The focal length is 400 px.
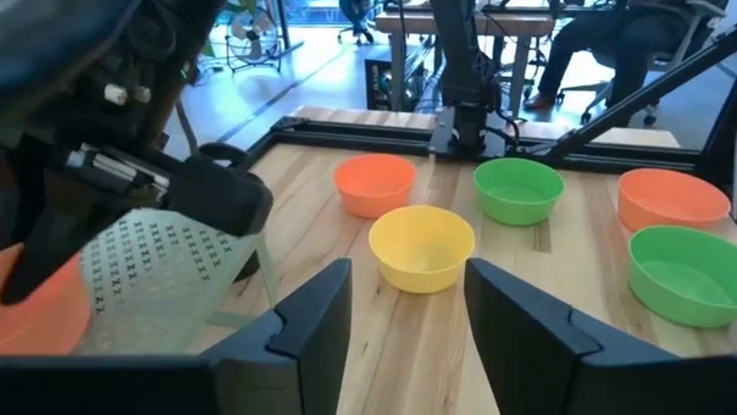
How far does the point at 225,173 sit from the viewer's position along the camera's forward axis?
0.599 feet

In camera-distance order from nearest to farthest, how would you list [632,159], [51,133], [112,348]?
[51,133] → [112,348] → [632,159]

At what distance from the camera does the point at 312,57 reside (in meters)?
4.596

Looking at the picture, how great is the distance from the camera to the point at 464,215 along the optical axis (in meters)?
0.559

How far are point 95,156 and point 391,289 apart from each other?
330 millimetres

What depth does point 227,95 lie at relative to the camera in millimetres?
3680

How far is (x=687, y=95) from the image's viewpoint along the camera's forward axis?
9.318ft

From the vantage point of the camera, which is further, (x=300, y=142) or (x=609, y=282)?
(x=300, y=142)

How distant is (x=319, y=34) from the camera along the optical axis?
16.259 feet

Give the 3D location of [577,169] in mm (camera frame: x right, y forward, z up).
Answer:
(342, 637, 63)

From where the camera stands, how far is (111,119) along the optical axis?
0.176 metres

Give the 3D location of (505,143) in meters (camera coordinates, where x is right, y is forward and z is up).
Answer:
(0.239, 0.683, 0.111)

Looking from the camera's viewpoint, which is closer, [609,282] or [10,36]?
[10,36]

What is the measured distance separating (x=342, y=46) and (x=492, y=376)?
4960 mm

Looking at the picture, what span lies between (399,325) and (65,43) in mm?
352

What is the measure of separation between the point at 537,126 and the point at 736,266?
16.99 inches

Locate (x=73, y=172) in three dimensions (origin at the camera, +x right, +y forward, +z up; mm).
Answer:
(-130, 174, 15)

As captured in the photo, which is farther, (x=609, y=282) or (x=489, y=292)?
(x=609, y=282)

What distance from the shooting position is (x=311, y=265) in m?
0.492

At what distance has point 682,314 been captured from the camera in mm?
374

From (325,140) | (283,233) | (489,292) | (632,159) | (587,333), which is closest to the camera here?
(587,333)

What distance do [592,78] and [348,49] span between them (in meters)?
2.730

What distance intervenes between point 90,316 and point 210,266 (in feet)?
0.261
